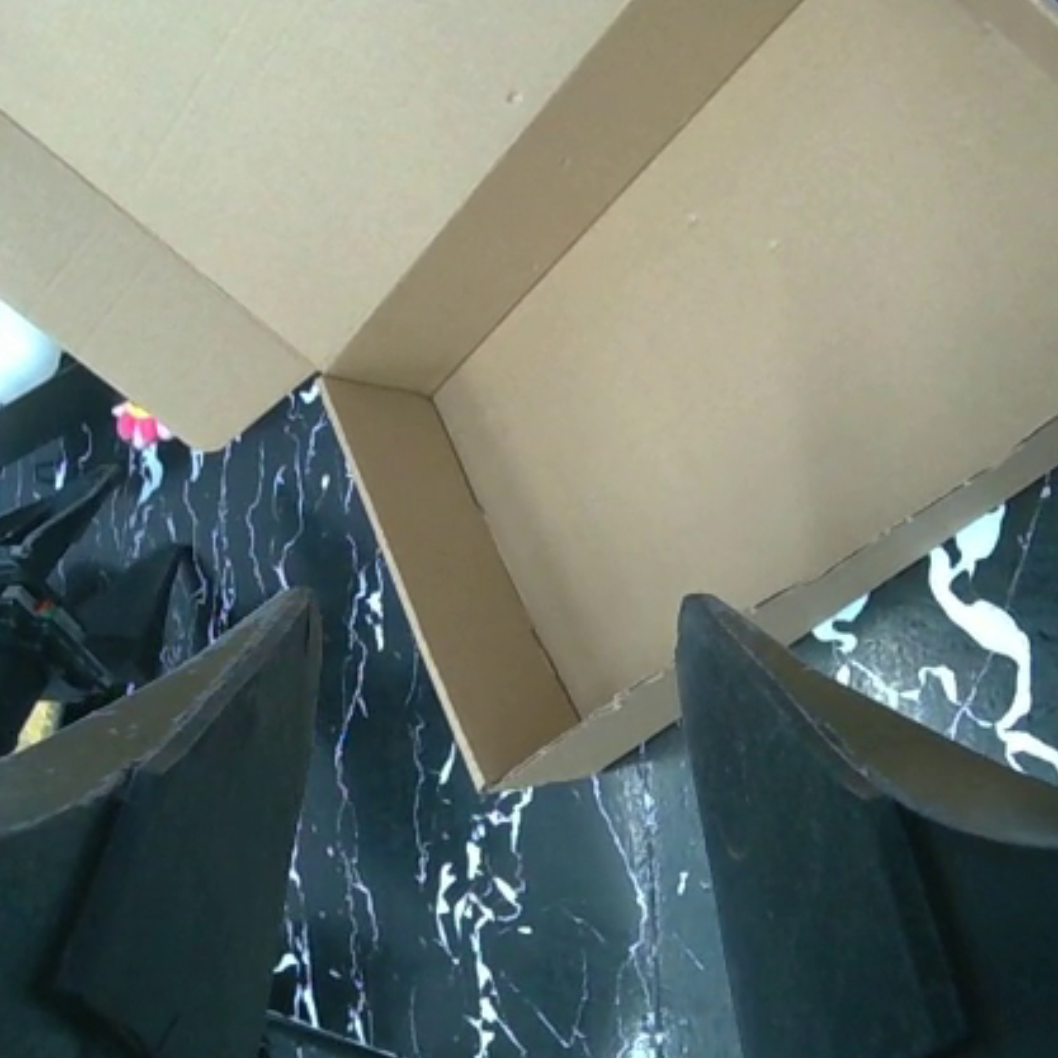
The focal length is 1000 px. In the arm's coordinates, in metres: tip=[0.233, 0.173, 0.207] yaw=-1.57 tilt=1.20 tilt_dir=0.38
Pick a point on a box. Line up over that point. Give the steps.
Box: at (701, 249)
Where the gripper would land: (961, 633)
Error right in the picture: about -0.075 m
Error up in the picture: about 0.137 m
Picture right, in the arm's axes = (cos(yaw), sin(yaw)) = (cos(-1.57), sin(-1.57)) = (0.001, -1.000)
Picture up, in the arm's axes = (-sin(yaw), cos(yaw)) = (1.000, 0.001)
Move = error right * picture right + error up * picture up = -0.075 * (0.001, -1.000) + 0.137 * (1.000, 0.001) = (0.137, 0.075) m
Goal = tip + move = (0.233, 0.173) + (0.137, 0.075) = (0.370, 0.248) m
Length of the move = sqrt(0.137^2 + 0.075^2) = 0.156 m
Lined up to begin with (within 0.02 m)? 0.156 >= 0.02, so no
